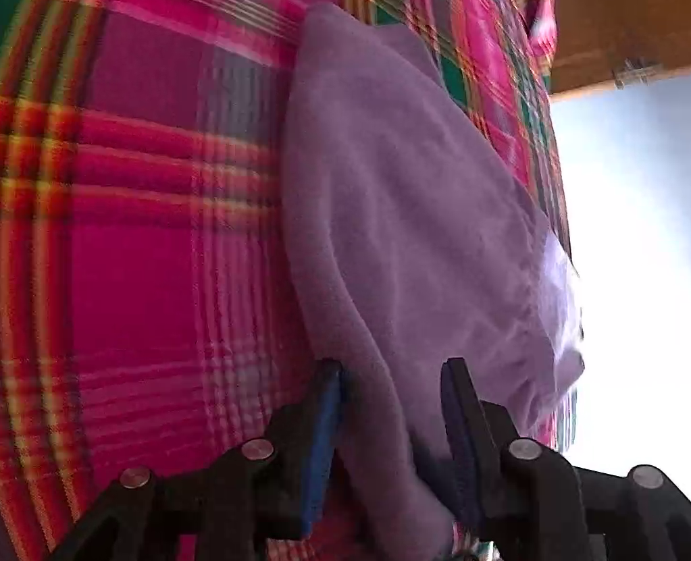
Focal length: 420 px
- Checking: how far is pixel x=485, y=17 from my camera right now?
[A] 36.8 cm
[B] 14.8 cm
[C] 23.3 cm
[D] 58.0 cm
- [A]
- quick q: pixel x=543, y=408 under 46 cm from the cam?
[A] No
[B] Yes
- [B]
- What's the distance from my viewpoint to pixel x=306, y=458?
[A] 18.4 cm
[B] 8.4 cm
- [B]
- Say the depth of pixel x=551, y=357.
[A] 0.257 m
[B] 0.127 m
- [A]
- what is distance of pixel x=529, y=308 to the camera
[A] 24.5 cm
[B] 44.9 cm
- [A]
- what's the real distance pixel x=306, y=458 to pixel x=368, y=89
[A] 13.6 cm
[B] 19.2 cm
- [A]
